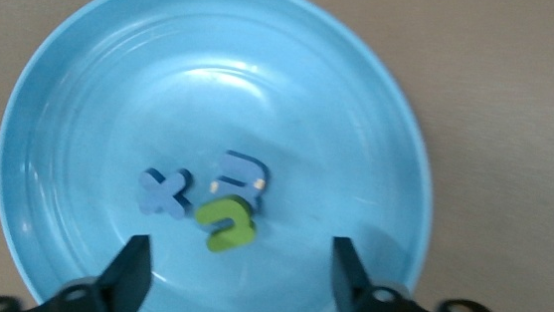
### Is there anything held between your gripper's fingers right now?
No, nothing

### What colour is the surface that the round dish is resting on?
Brownish beige

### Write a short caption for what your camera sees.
An open gripper hovers over a round dish with a few small letter-shaped pieces in it.

### Check the distance from my fingertips to the blue plate near <73, 74>.
Distance from the claw tips to the blue plate near <73, 74> is estimated at 11.5 cm.

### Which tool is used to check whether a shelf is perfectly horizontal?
A spirit level

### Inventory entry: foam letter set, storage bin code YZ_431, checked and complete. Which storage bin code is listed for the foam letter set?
The foam letter set is listed under storage bin code YZ_431.

